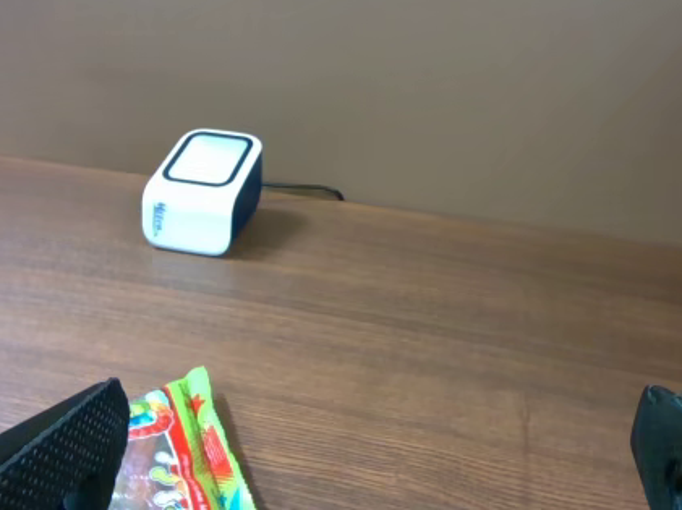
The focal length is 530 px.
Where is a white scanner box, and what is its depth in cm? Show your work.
Location: (200, 199)
Endpoints: (148, 182), (258, 199)
Span in the image = sqrt((258 - 148)^2 + (199 - 182)^2) = 111 px
Real span: about 10.5 cm
Depth = focal length * real span / span in the image = 530 * 10.5 / 111 = 50.1 cm
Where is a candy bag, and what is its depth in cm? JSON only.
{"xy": [179, 470], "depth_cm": 25.7}
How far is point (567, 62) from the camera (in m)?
0.54
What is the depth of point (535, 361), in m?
0.40
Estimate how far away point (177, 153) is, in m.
0.53
